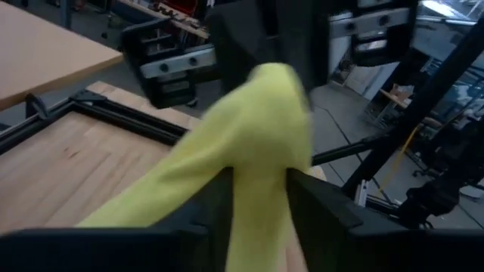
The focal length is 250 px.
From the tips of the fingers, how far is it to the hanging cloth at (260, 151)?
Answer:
Approximately 16 millimeters.
